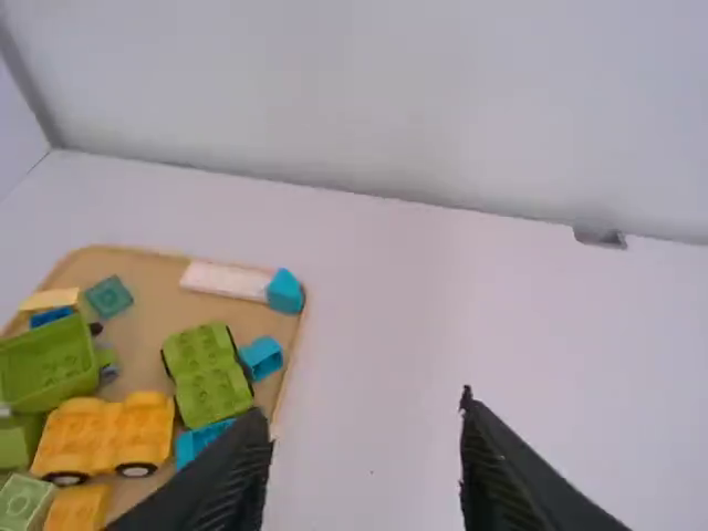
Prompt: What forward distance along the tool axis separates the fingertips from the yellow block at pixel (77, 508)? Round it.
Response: 12 cm

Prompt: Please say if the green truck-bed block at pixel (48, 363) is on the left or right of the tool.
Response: left

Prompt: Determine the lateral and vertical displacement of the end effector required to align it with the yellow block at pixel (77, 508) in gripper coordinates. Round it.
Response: left 20 cm / down 21 cm

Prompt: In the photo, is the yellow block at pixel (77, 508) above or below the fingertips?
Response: below

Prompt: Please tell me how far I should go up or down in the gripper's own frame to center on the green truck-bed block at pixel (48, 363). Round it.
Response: down 15 cm

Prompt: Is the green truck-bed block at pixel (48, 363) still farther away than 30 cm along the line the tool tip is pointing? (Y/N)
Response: N

